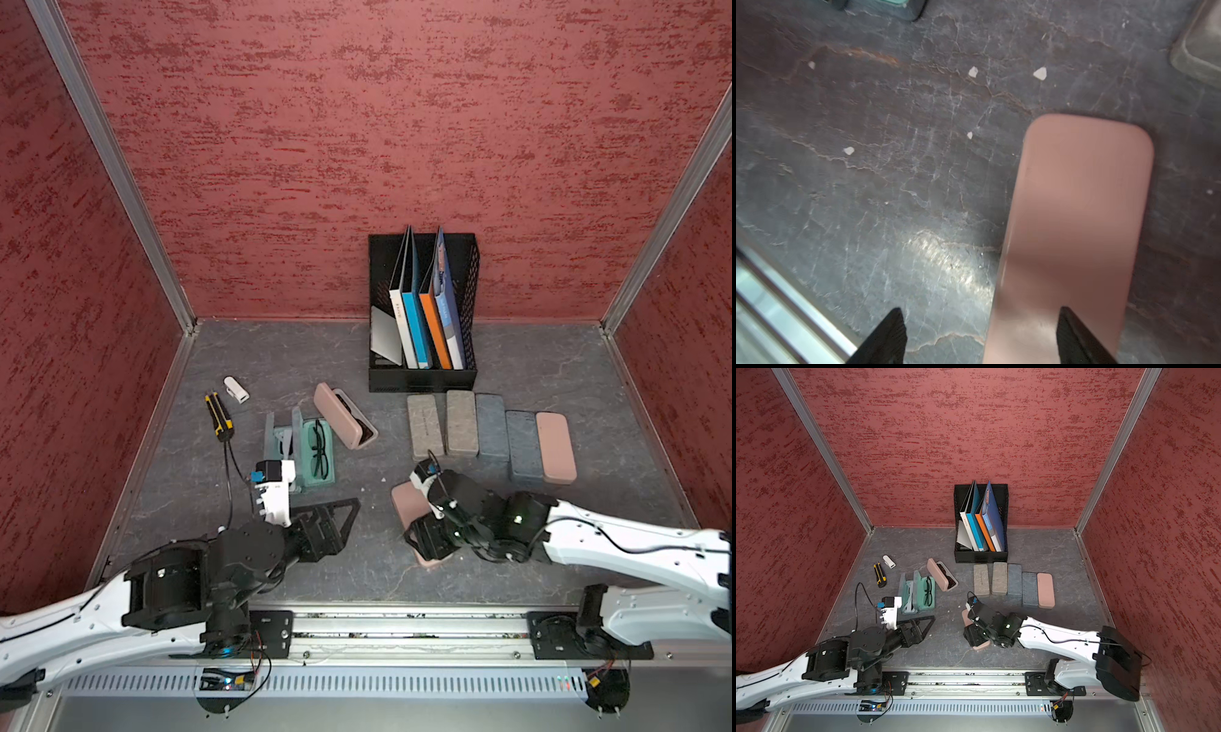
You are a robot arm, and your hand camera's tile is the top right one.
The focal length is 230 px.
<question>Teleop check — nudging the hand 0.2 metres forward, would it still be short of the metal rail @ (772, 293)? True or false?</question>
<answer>False</answer>
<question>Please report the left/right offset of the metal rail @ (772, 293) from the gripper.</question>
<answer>Estimate: 0.182 metres to the left.</answer>
